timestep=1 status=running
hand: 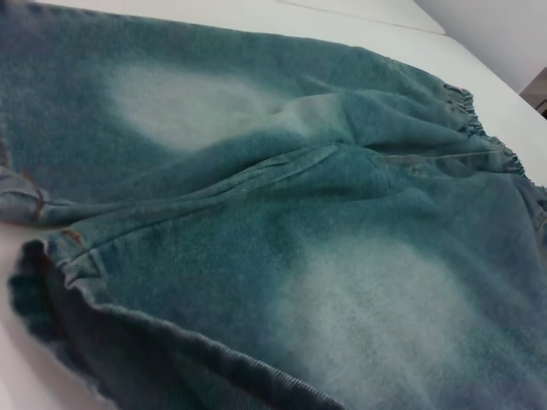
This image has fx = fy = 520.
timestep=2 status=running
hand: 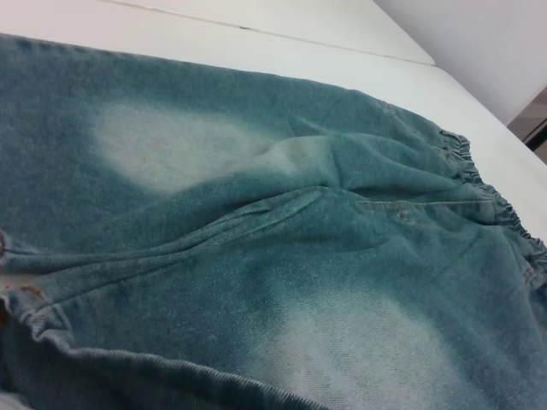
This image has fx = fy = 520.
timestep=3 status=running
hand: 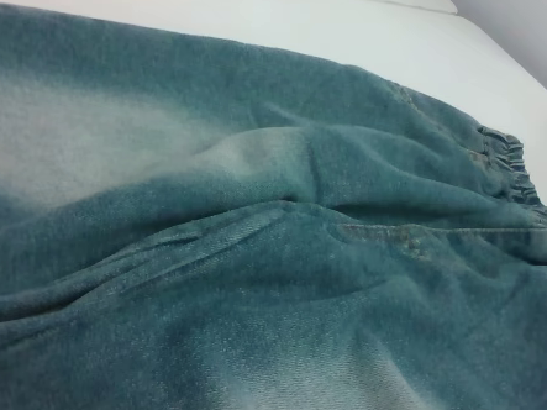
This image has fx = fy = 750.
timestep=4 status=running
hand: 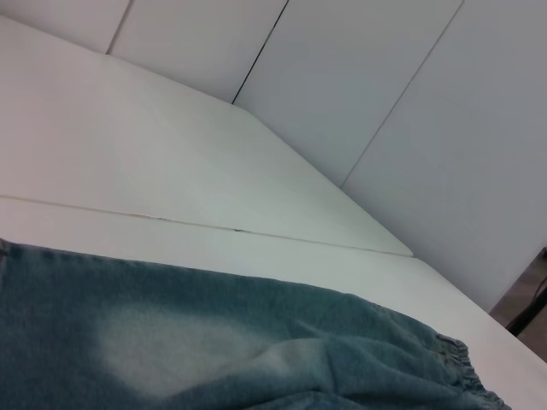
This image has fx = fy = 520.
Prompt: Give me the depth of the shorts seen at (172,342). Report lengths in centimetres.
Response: Roughly 35.0 centimetres from the viewpoint.

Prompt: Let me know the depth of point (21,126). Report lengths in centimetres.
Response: I'd say 53.4 centimetres.

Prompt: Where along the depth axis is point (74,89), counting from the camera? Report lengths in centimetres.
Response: The camera is 73.1 centimetres from point (74,89).

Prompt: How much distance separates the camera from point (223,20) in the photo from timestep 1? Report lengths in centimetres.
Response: That's 46.3 centimetres.

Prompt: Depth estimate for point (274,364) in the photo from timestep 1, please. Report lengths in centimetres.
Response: 22.2 centimetres.

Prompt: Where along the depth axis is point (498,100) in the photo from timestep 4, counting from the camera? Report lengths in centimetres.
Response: Around 92.9 centimetres.

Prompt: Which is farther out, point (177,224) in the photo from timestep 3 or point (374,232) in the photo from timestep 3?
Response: Point (374,232) in the photo from timestep 3.

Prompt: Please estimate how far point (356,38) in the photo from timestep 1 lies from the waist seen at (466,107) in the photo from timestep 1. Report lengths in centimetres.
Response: 16.6 centimetres

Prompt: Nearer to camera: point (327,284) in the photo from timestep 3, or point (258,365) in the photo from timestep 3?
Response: It's point (258,365) in the photo from timestep 3.

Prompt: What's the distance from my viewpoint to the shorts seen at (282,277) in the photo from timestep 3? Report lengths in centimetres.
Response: 31.0 centimetres, roughly.

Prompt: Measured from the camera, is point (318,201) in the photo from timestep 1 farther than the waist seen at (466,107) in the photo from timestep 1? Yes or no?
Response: no

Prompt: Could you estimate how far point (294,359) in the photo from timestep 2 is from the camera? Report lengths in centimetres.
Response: Around 25.3 centimetres.

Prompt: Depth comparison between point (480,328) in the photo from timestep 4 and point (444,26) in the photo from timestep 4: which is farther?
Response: I think point (444,26) in the photo from timestep 4.

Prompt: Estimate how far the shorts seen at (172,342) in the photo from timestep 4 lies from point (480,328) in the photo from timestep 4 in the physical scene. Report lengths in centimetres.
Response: Around 55.1 centimetres.

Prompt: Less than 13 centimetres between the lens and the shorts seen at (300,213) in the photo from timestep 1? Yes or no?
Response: no

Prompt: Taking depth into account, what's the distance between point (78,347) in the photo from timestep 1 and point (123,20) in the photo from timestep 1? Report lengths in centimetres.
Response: 24.9 centimetres

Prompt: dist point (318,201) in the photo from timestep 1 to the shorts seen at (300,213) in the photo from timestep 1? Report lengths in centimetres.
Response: Straight line: 2.0 centimetres.

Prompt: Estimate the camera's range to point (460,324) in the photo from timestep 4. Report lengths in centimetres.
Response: Estimated at 71.8 centimetres.

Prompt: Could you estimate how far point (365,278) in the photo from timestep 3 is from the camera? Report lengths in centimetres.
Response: 33.8 centimetres or so.

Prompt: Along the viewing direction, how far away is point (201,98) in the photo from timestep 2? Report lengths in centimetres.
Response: That's 38.2 centimetres.

